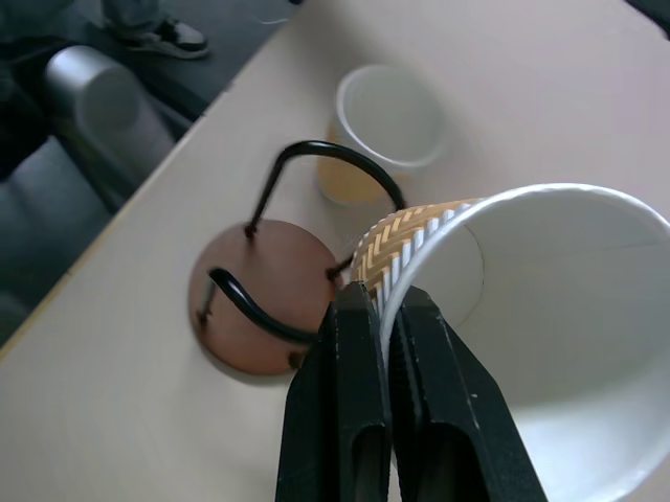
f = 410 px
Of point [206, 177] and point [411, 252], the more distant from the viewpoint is point [206, 177].
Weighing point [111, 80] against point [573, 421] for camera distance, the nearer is point [573, 421].
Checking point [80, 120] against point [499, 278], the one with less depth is point [499, 278].
